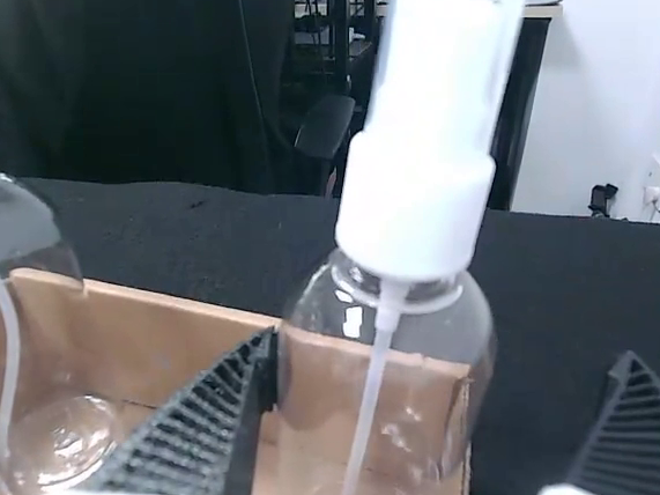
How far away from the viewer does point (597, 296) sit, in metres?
0.222m.
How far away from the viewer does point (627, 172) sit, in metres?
1.320m.
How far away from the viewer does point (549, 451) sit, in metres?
0.166m.
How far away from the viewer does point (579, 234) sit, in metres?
0.257m.
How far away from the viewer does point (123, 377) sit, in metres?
0.187m.
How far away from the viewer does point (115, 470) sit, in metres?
0.083m.
